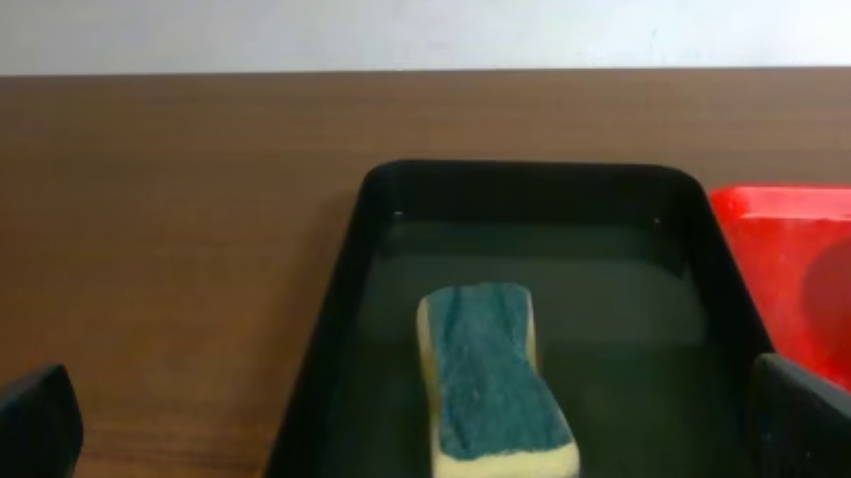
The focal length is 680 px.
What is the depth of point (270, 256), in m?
0.398
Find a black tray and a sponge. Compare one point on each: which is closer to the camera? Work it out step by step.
Black tray: at (600, 235), depth ≈ 39.0 cm
Sponge: at (503, 439), depth ≈ 24.6 cm
Depths: 24.6 < 39.0
Closer to the camera: sponge
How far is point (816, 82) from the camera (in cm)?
56.9
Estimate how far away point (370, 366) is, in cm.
31.3
